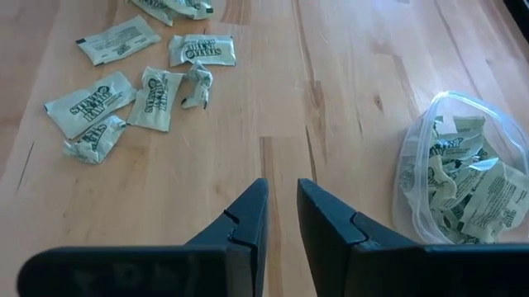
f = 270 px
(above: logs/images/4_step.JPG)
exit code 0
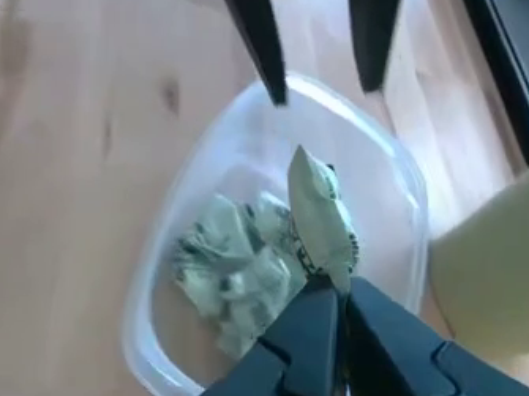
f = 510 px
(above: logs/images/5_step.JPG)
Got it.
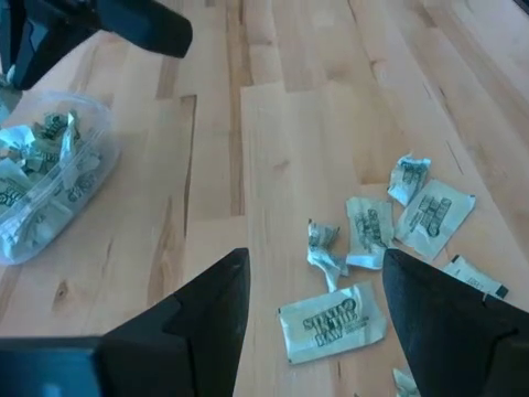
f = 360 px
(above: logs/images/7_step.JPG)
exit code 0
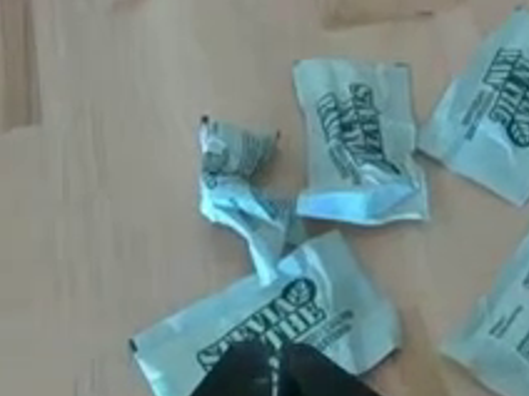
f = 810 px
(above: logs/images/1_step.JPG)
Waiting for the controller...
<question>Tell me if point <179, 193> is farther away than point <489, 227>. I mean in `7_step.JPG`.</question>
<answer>Yes</answer>
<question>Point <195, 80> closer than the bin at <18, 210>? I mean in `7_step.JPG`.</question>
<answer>No</answer>
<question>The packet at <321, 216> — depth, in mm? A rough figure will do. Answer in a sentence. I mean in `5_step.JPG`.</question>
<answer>The camera sees the packet at <321, 216> at a depth of 110 mm.</answer>
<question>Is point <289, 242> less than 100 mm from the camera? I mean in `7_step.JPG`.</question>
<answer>No</answer>
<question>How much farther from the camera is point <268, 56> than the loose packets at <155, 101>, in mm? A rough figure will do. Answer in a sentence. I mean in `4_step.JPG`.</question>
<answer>How much farther point <268, 56> is than the loose packets at <155, 101> from the camera: 51 mm.</answer>
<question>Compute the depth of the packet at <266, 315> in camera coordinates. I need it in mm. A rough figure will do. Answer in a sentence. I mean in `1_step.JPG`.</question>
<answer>Measured from the camera, the packet at <266, 315> is 192 mm away.</answer>
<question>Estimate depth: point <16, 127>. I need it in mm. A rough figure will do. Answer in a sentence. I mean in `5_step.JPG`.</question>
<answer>The depth of point <16, 127> is 202 mm.</answer>
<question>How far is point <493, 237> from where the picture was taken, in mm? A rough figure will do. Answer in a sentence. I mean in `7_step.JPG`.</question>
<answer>Point <493, 237> sits 224 mm from the camera.</answer>
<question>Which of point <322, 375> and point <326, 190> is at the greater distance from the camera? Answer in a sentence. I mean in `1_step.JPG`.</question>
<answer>Between point <322, 375> and point <326, 190>, the object deeper in the scene is point <326, 190>.</answer>
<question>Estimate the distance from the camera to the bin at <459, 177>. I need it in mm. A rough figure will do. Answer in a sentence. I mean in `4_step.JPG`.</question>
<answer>The z-distance from the camera to the bin at <459, 177> is 192 mm.</answer>
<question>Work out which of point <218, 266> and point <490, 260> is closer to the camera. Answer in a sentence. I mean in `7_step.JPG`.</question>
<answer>Between point <218, 266> and point <490, 260>, the one more in the foreground is point <218, 266>.</answer>
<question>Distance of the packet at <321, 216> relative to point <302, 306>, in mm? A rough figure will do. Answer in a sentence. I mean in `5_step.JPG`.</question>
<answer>The straight-line distance between point <302, 306> and the packet at <321, 216> is 28 mm.</answer>
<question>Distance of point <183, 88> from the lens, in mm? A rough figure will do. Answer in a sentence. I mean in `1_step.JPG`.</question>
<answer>The range from the camera to point <183, 88> is 237 mm.</answer>
